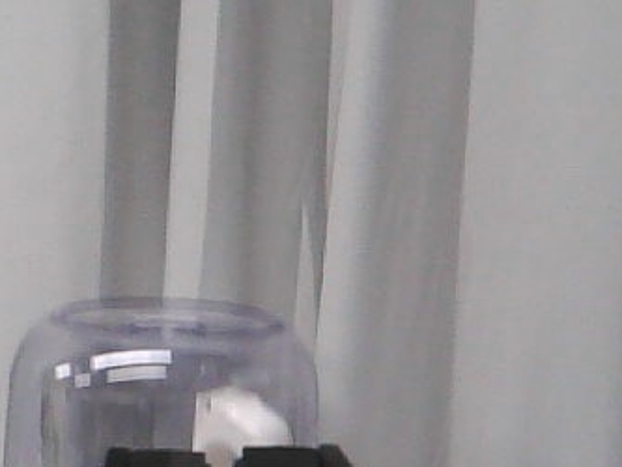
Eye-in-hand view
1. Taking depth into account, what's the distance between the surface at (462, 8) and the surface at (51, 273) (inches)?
14.0 in.
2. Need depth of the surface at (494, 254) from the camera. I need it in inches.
28.3 in.
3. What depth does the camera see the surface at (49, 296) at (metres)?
0.645 m.
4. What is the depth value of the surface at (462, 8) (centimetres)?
69.7 cm.
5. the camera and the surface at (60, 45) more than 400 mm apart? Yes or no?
Yes.
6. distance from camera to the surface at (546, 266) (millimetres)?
712 mm.
